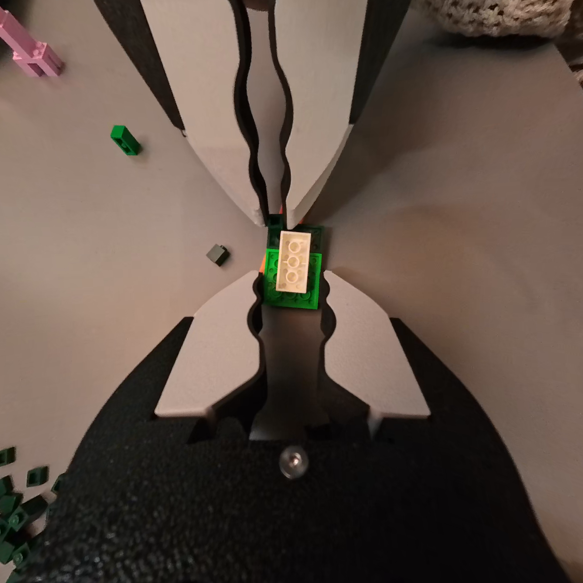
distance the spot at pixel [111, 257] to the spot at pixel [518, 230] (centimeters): 26
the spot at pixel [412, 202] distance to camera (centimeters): 16
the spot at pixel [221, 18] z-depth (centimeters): 7
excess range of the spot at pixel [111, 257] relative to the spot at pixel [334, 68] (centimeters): 8
